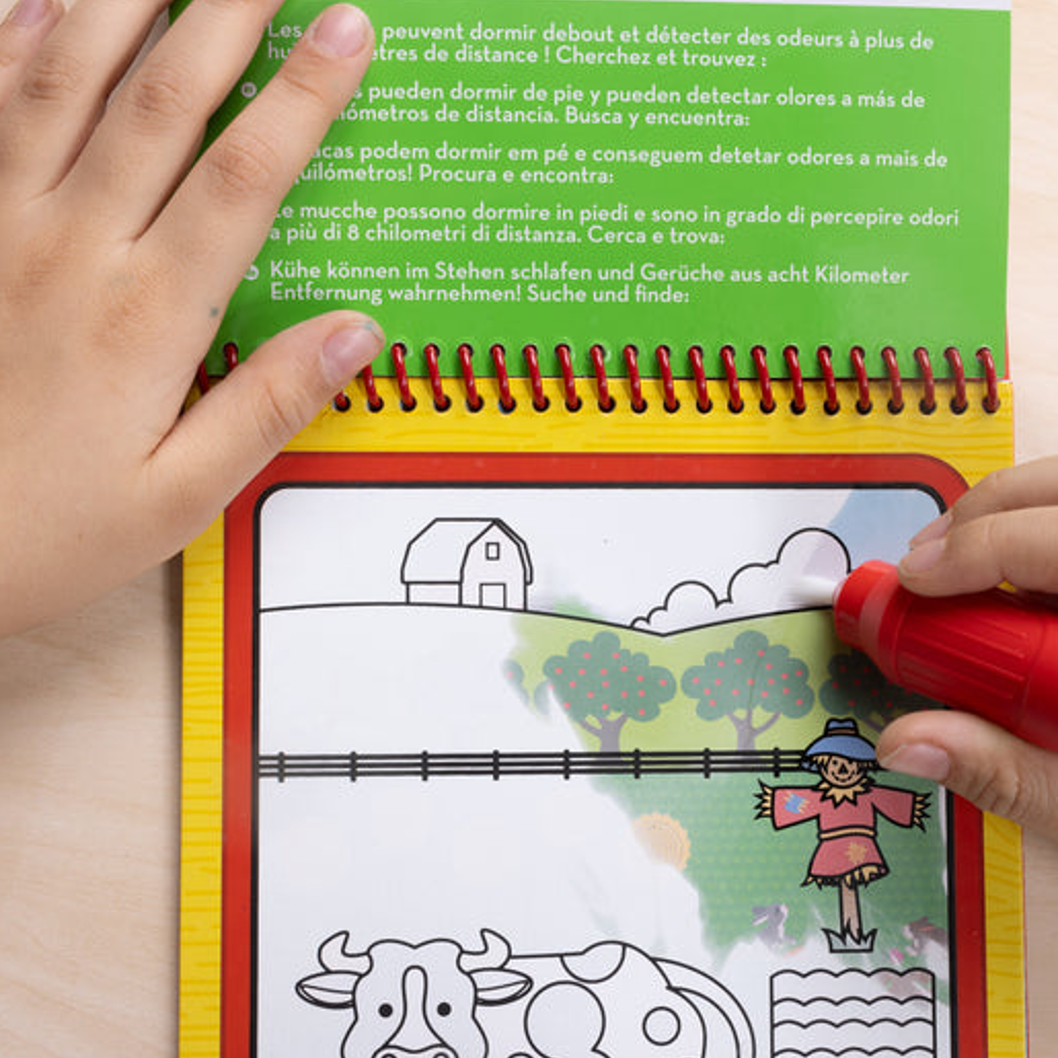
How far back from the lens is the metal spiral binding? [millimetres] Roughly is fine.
413 mm
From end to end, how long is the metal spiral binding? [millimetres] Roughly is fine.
159 mm
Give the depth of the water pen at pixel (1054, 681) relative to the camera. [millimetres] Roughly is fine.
373 mm
